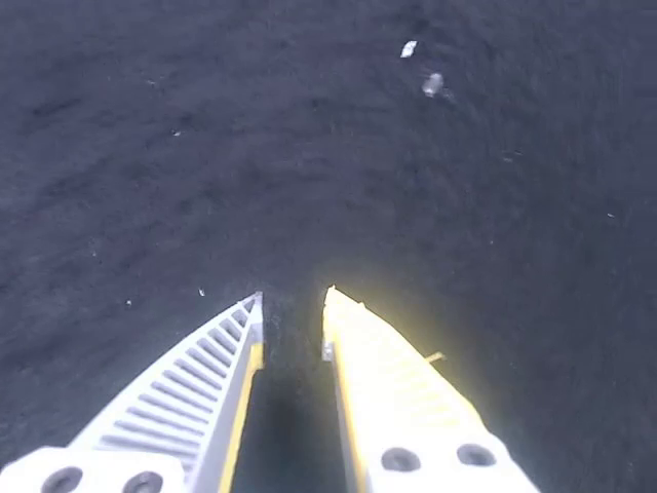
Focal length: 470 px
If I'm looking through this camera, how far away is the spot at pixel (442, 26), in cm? 18.5
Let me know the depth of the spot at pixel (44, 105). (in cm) 14.9
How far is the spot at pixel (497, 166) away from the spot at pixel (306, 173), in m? 0.076
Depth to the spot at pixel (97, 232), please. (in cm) 14.7
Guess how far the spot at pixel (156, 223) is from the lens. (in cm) 15.1
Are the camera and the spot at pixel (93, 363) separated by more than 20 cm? No
